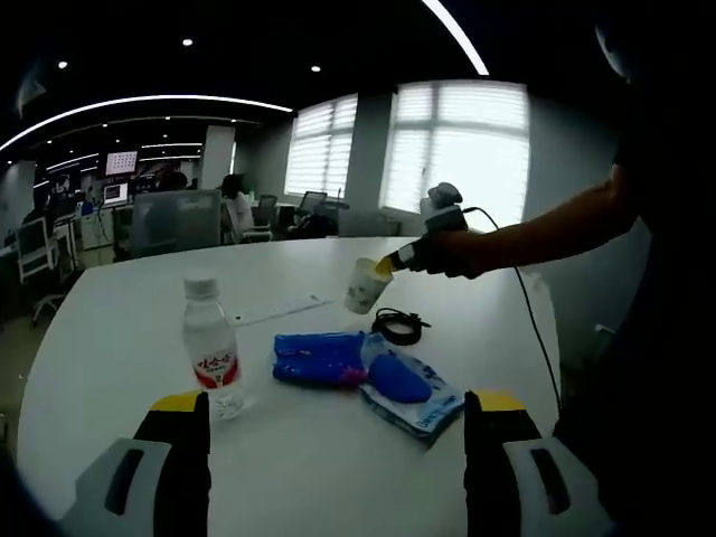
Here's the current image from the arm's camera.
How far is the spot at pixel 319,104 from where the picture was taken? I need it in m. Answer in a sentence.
It's roughly 3.21 m from the lens.
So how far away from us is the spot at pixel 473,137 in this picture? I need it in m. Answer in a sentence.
It's 1.80 m away.
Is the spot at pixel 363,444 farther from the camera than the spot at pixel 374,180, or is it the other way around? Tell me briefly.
Probably the spot at pixel 374,180.
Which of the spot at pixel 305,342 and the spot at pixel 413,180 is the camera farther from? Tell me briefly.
The spot at pixel 413,180, by depth.
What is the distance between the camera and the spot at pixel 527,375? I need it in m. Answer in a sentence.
The spot at pixel 527,375 sits about 0.33 m away.
